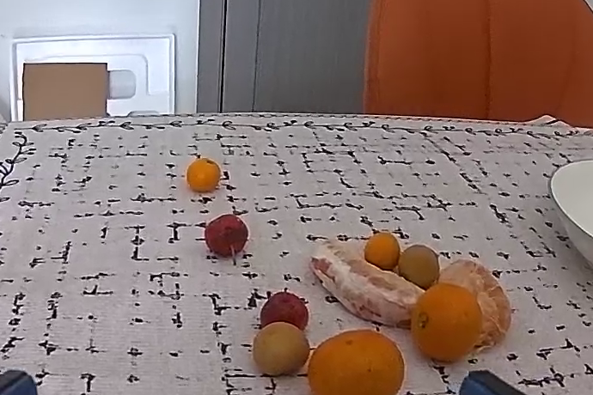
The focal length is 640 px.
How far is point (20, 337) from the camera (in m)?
0.312
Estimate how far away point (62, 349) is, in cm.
30.7
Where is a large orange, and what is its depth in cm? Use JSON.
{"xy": [355, 373], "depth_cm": 27.3}
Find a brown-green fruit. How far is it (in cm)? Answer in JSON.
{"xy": [279, 347], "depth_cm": 30.2}
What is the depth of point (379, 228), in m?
0.430
